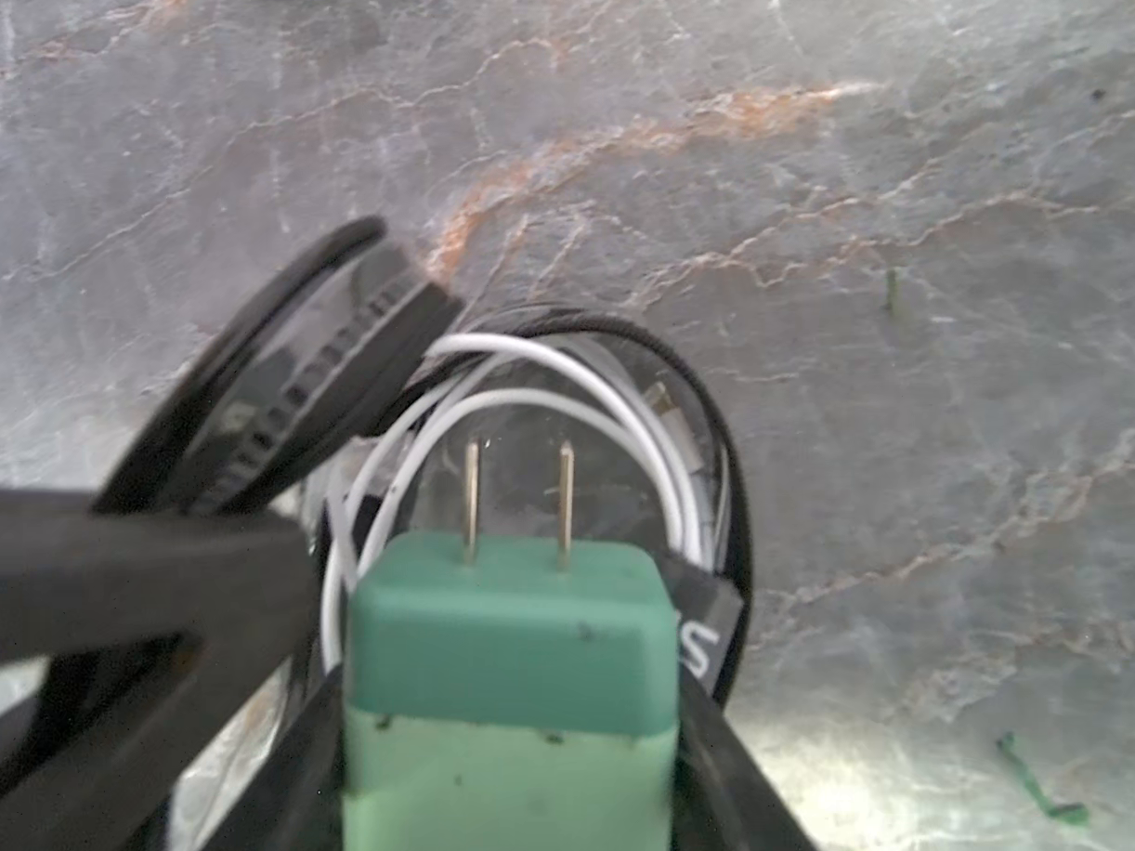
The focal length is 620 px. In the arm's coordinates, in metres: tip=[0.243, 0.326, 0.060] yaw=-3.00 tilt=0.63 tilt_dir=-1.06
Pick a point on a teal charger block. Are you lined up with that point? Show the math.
Teal charger block: at (513, 674)
Spot straight below the gripper: (506, 704)
Error right in the picture ≈ 0.007 m
Error up in the picture ≈ 0.013 m
Picture right, in the arm's axes = (cos(yaw), sin(yaw)) = (cos(-3.00), sin(-3.00)) = (-0.990, -0.141)
Picture up, in the arm's axes = (-sin(yaw), cos(yaw)) = (0.141, -0.990)
Move = error right × picture right + error up × picture up = 0.007 × (-0.990, -0.141) + 0.013 × (0.141, -0.990) = (-0.005, -0.014) m
New position = tip + move = (0.243, 0.326) + (-0.005, -0.014) = (0.238, 0.312) m
Distance to move = √((-0.005)² + (-0.014)²) = 0.015 m
Lined up (within 0.02 m)? 0.015 < 0.02, so yes
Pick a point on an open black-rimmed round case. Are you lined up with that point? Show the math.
Open black-rimmed round case: at (716, 481)
Spot straight below the gripper: (506, 704)
Error right in the picture ≈ 0.034 m
Error up in the picture ≈ 0.028 m
Picture right, in the arm's axes = (cos(yaw), sin(yaw)) = (cos(-3.00), sin(-3.00)) = (-0.990, -0.141)
Picture up, in the arm's axes = (-sin(yaw), cos(yaw)) = (0.141, -0.990)
Move = error right × picture right + error up × picture up = 0.034 × (-0.990, -0.141) + 0.028 × (0.141, -0.990) = (-0.030, -0.033) m
New position = tip + move = (0.243, 0.326) + (-0.030, -0.033) = (0.213, 0.293) m
Distance to move = √((-0.030)² + (-0.033)²) = 0.045 m
Lined up (within 0.02 m)? 0.045 ≥ 0.02, so no
